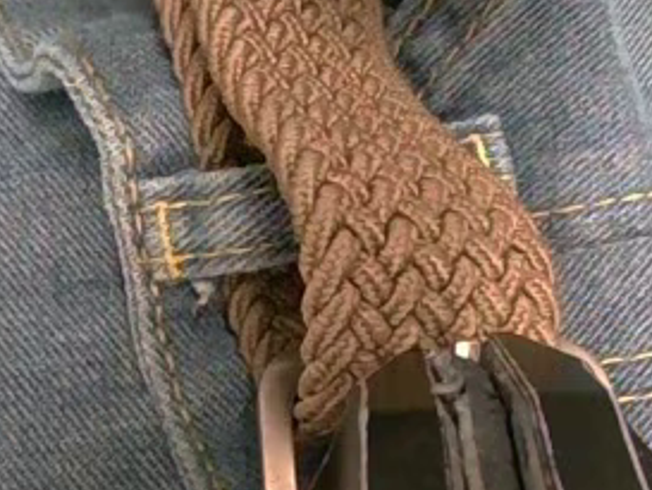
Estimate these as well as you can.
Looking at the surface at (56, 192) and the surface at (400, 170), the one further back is the surface at (56, 192).
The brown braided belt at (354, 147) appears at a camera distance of 11.0 cm.
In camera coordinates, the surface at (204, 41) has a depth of 12.3 cm.
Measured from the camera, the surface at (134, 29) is 15.2 cm away.
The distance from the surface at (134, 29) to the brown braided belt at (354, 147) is 5.7 cm.
